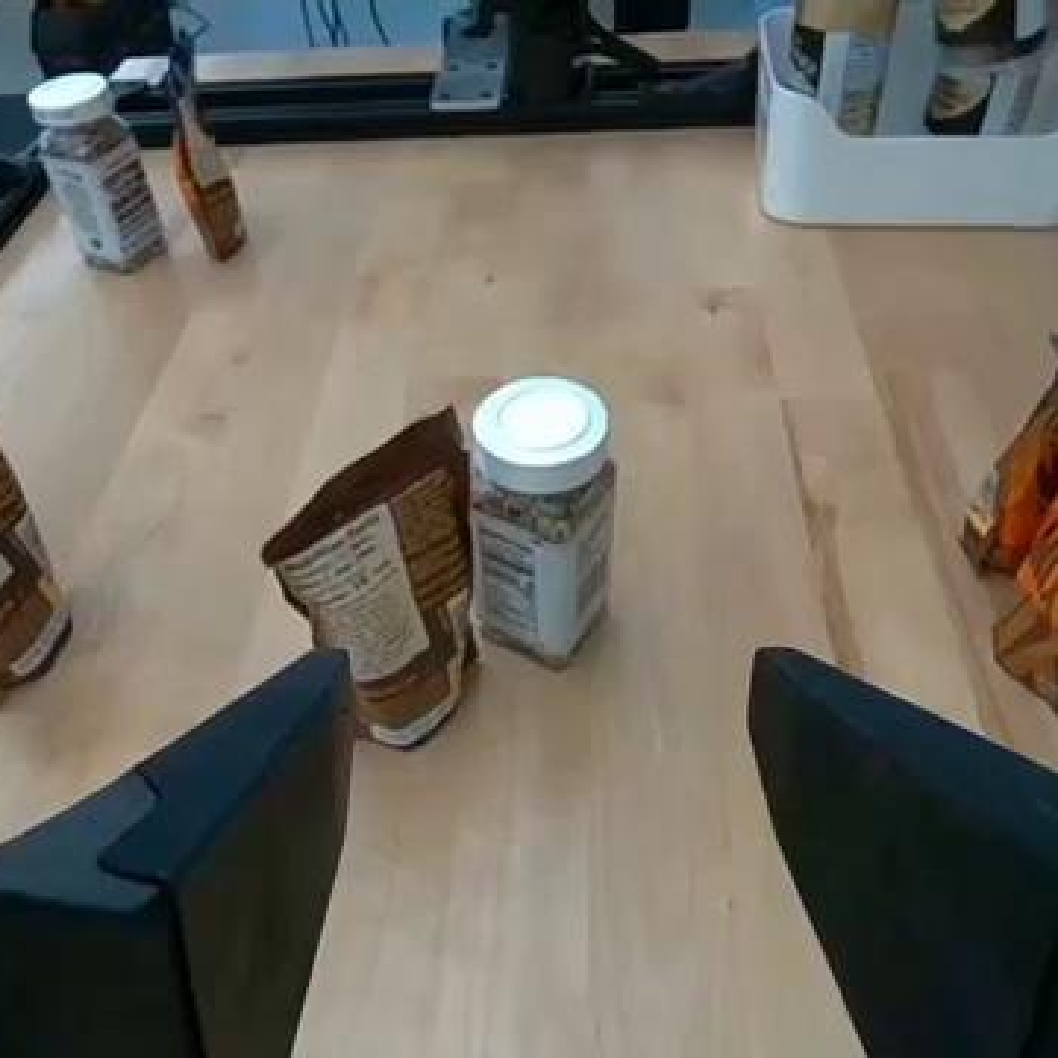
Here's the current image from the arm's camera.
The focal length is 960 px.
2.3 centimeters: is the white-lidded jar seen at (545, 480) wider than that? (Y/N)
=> Y
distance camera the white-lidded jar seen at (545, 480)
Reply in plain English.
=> In camera coordinates, the white-lidded jar seen at (545, 480) has a depth of 30.1 centimeters.
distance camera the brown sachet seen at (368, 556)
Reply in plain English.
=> Looking through the camera, the brown sachet seen at (368, 556) is about 29.8 centimeters away.
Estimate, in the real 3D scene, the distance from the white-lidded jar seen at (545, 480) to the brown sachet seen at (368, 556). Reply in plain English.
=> The distance from the white-lidded jar seen at (545, 480) to the brown sachet seen at (368, 556) is 6.0 centimeters.
